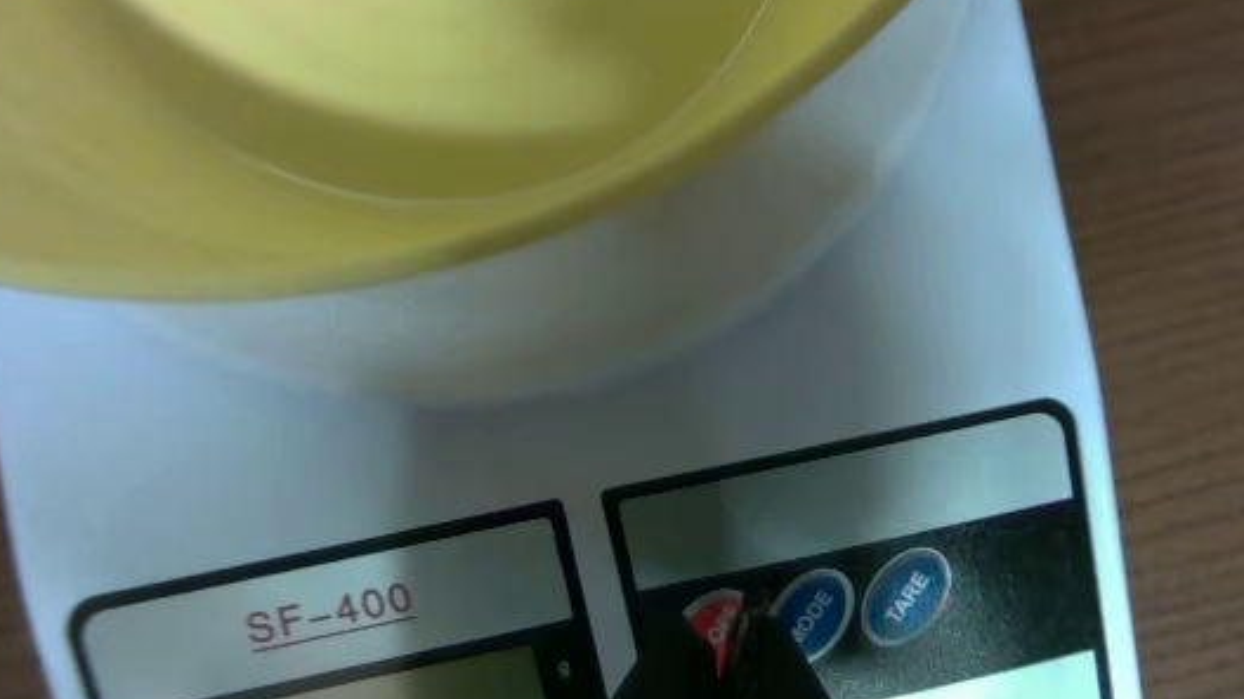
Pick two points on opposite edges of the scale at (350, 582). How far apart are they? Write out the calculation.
True size ≈ 15.0 cm
Edge pixels: (24, 598), (1093, 370)
Size in pixels = √((1093 - 24)² + (598 - 370)²) = 1093 px
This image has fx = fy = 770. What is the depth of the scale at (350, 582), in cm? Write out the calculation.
Depth = focal length × true size / size in pixels = 770 × 15.0 / 1093 = 10.6 cm
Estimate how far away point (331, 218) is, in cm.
9.9
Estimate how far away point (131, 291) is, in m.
0.091
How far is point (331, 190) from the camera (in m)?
0.103
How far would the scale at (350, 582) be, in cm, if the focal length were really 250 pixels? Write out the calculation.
Depth = focal length × true size / size in pixels = 250 × 15.0 / 1093 = 3.4 cm
